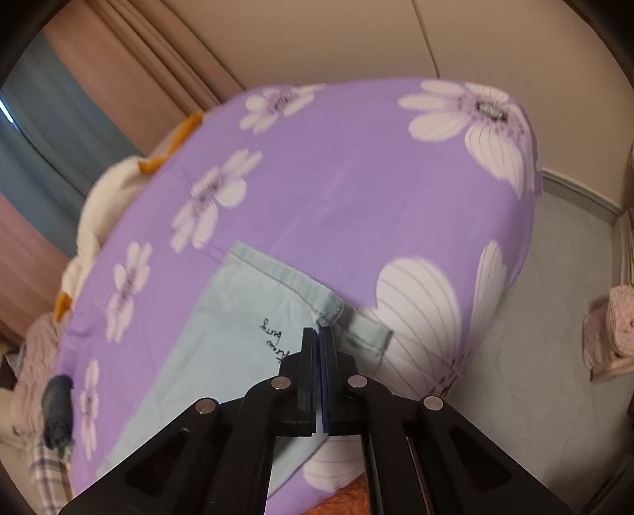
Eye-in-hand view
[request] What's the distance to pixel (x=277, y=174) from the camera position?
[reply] I'd estimate 30.3cm.
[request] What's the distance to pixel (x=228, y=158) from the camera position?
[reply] I'd estimate 46.8cm.
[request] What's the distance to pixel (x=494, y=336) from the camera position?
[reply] I'd estimate 47.1cm.
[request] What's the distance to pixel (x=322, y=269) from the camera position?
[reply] I'd estimate 18.9cm.
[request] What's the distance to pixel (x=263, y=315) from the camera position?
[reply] I'd estimate 16.5cm.
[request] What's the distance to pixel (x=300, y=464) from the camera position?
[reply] I'd estimate 12.2cm.
